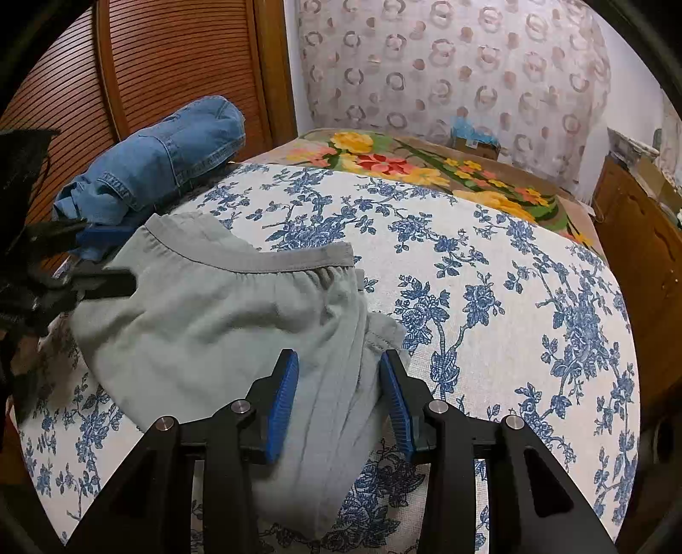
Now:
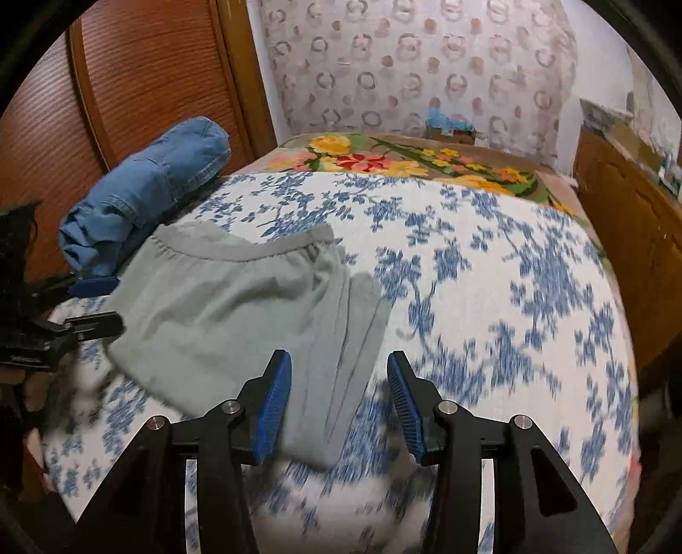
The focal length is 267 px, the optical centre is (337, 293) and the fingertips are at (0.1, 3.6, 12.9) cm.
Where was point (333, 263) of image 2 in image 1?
[349, 293]
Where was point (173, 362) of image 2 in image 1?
[151, 386]
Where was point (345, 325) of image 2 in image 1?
[358, 373]
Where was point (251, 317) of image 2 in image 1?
[244, 346]
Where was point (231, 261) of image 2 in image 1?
[227, 271]
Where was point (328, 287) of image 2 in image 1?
[340, 324]
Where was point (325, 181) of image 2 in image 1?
[346, 183]
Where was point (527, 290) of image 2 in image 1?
[559, 345]
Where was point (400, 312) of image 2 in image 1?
[421, 363]
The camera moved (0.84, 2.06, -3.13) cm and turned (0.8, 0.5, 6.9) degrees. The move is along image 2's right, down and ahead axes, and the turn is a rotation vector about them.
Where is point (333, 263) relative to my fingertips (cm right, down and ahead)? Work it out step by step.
In image 1: (349, 293)
Lens distortion: small
Without the rotation = (349, 293) rotated by (-0.8, -0.5, -6.9) degrees = (347, 295)
Shift in y = 295 − 263 = 32 px
Pixels from centre = 295 − 293 = 2 px
Depth = (focal length × move down − pixels from centre × move ahead) / shift = (267 × 2.06 − 2 × (-3.13)) / 32 = (550.02 − (-6.26)) / 32 = 556.28 / 32 = 17.4 cm
Right of the camera = (x − centre x) × depth / focal length = (333 − 337) × 17.4 / 267 = -0.3 cm
Down from the camera = (y − centre y) × depth / focal length = (263 − 293) × 17.4 / 267 = -2.0 cm
From the fingertips = (right, down, depth) − fingertips = (-0.3, -2.0, 17.4) − (0.1, 3.6, 12.9) = (-0.4, -5.6, 4.5) cm
Would the fingertips close on that exact spot? no
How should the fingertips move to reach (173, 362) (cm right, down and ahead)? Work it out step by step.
In image 1: (151, 386)
Lens distortion: too large to triangulate
Estimated depth ≈ 14.1 cm
Right of the camera ≈ -10.3 cm
Down from the camera ≈ 4.3 cm
From the fingertips = (right, down, depth) − fingertips = (-10.3, 4.3, 14.1) − (0.1, 3.6, 12.9) = (-10.4, 0.7, 1.2) cm
Would the fingertips close on that exact spot? no
